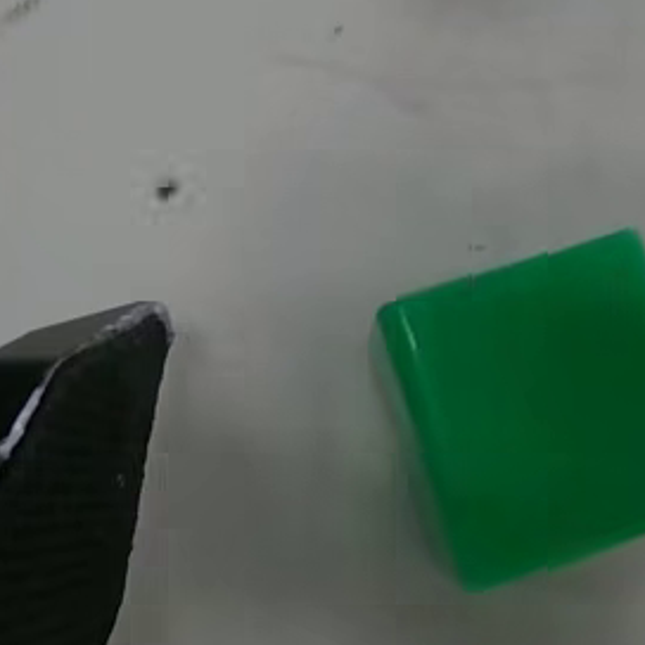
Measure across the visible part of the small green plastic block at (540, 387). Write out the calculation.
Actual size: about 2.8 cm
Edge pixels: (498, 272), (599, 548)
Size in pixels = sqrt((599 - 498)^2 + (548 - 272)^2) = 294 px
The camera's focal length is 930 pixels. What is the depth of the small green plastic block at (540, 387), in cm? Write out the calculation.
Distance = focal length * actual size / size in pixels = 930 * 2.8 / 294 = 8.9 cm
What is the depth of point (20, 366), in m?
0.074
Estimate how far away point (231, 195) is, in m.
0.116
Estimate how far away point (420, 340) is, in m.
0.093
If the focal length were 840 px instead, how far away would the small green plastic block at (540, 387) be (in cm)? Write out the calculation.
Distance = focal length * actual size / size in pixels = 840 * 2.8 / 294 = 8.0 cm
